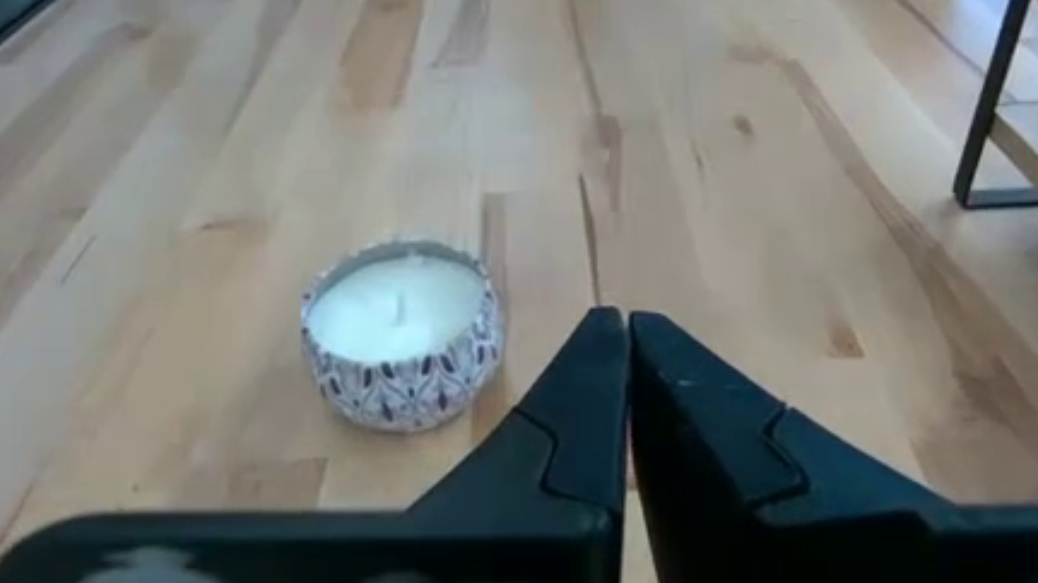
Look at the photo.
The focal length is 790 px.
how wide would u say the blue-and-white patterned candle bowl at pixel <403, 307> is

6.1 centimeters

